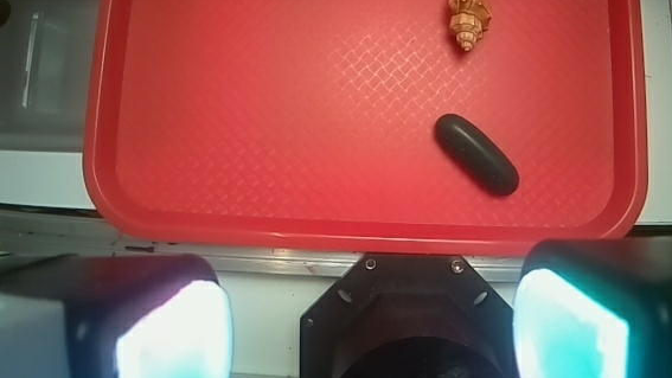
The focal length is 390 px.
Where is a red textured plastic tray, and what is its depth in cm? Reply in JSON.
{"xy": [354, 235], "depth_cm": 27.2}
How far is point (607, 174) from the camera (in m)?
0.284
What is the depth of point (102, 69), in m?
0.285
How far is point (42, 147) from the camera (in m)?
0.308
